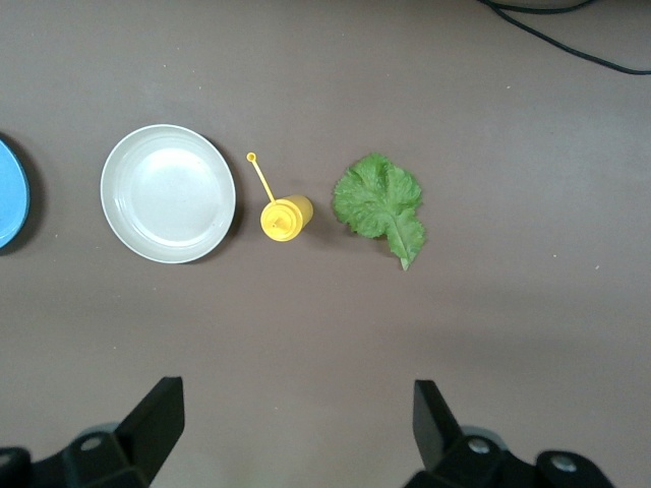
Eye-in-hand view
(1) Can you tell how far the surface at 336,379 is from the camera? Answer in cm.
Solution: 62.2 cm from the camera.
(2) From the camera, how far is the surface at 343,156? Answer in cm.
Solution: Maybe 56.5 cm.
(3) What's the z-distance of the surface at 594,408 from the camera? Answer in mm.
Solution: Its depth is about 607 mm.
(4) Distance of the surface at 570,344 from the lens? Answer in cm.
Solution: Maybe 59.2 cm.
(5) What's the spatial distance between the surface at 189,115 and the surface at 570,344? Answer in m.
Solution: Straight line: 0.661 m.
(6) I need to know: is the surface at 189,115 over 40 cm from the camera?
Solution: Yes
